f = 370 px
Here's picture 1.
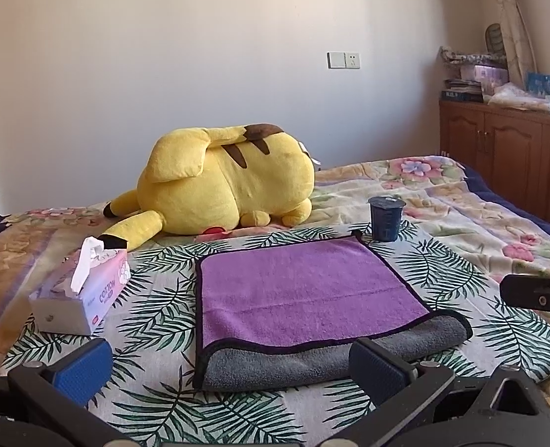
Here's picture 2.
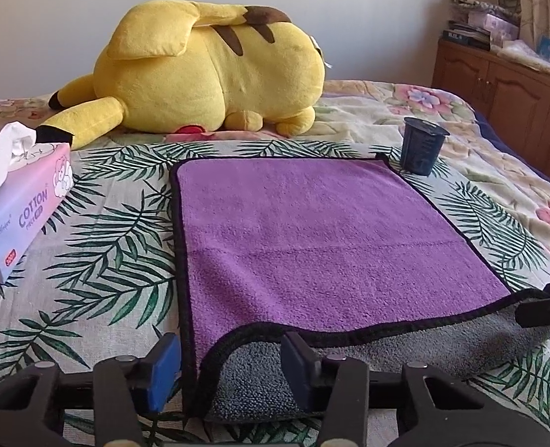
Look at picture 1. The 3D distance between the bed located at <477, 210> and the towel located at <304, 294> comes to 23.2 in.
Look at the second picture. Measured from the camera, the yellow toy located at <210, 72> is 20.4 in away.
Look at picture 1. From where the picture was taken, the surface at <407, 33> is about 66.1 in away.
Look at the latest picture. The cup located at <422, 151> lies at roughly 17.9 in from the camera.
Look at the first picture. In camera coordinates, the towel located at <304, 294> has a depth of 18.2 in.
